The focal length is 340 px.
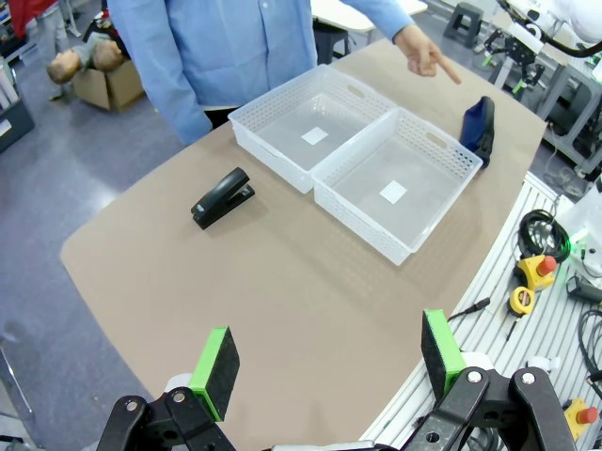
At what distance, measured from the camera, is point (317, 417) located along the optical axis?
432 millimetres

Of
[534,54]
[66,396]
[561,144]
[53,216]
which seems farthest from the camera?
[561,144]

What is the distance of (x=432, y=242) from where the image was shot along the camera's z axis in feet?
1.95

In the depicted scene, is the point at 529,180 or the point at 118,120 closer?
the point at 529,180

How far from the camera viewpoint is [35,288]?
138.6cm

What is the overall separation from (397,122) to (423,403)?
580 mm

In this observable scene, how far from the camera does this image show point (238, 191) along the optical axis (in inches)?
23.89

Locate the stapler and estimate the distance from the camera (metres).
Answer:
(223, 197), 0.562 metres

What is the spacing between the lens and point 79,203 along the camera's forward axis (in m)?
1.67

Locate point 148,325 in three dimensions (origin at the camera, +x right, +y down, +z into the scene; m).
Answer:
(-0.243, 0.148, 0.484)

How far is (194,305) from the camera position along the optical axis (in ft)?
1.66

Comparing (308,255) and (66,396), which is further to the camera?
(66,396)

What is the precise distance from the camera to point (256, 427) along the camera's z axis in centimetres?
42.0

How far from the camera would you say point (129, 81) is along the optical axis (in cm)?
194.3

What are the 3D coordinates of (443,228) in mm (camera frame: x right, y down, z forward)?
(266, -5, 612)

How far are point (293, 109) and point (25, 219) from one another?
74.34 inches

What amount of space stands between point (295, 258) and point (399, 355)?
0.748ft

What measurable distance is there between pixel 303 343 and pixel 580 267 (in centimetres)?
80.2
